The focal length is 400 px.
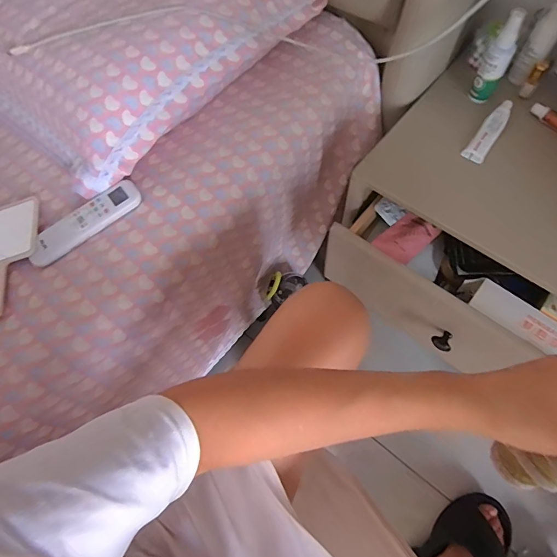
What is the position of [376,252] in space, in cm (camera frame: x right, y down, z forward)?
(14.2, -3.8, 58.3)

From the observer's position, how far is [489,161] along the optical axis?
542mm

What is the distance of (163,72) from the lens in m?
0.47

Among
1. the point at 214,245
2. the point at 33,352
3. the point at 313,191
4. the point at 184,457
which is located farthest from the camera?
the point at 313,191

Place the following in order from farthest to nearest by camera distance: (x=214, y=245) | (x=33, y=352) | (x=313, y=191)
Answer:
(x=313, y=191)
(x=214, y=245)
(x=33, y=352)

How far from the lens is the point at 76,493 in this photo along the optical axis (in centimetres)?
20.3

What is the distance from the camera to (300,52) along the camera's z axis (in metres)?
0.57

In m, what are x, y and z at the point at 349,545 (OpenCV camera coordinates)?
(0.094, 0.351, 0.527)

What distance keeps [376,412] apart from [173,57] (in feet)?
1.48

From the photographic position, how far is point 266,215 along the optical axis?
560mm

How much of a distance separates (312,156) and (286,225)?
0.12m

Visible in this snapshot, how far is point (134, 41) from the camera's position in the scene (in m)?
0.47

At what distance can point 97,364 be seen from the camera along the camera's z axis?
17.91 inches

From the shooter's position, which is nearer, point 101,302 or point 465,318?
point 101,302

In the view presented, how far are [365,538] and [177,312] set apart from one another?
1.271 ft

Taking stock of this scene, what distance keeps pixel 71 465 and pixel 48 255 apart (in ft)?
1.04

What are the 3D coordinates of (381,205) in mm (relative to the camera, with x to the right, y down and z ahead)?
(153, -109, 598)

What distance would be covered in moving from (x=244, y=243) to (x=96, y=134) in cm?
22.1

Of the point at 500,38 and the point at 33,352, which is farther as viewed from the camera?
the point at 500,38

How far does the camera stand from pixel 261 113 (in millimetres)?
534

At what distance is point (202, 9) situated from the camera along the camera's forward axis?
492mm

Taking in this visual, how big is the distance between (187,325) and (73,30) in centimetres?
39.6

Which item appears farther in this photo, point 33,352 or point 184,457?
point 33,352
